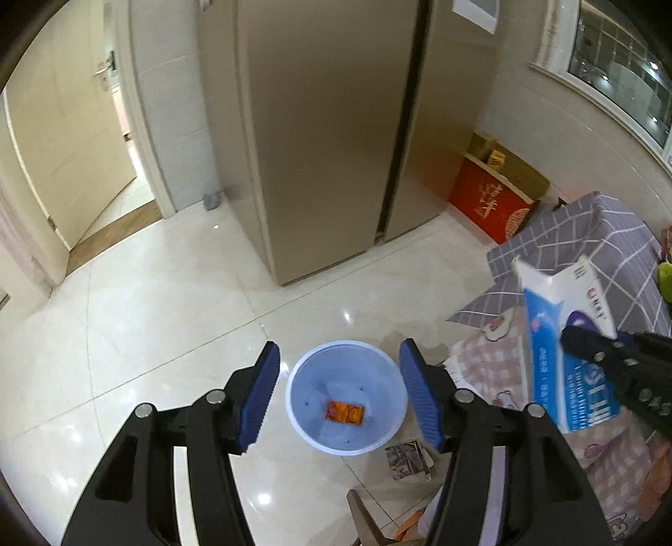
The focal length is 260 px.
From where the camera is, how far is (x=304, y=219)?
0.720 m

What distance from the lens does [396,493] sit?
1.731 ft

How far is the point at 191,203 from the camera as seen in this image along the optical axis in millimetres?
1176

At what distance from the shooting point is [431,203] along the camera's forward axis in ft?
3.522

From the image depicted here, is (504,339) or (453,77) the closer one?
(504,339)

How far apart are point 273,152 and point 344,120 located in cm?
18.8

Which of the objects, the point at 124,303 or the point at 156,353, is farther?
the point at 124,303

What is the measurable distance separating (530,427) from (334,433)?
695mm

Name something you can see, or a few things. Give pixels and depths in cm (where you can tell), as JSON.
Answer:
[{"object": "light blue trash bin", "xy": [301, 414]}, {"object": "paper scrap", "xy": [409, 458], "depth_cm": 57.4}, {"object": "carton", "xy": [544, 350]}, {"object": "orange-red wrapper", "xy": [345, 412], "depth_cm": 65.9}, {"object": "red box", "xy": [489, 202], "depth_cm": 108.1}, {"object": "big beige fridge", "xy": [328, 125], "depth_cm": 52.4}]

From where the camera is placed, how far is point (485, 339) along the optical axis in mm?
270

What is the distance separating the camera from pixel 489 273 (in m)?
1.026

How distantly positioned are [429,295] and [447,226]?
0.462 metres

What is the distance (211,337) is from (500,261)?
869 millimetres

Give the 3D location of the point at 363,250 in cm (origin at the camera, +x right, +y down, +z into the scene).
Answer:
(10.0, -11.8, 102.0)

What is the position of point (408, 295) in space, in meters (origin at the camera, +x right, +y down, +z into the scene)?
(0.261, 0.058, 0.933)

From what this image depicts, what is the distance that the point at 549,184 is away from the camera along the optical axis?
89.7 cm

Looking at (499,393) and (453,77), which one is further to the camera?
(453,77)

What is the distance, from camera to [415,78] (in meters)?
0.529
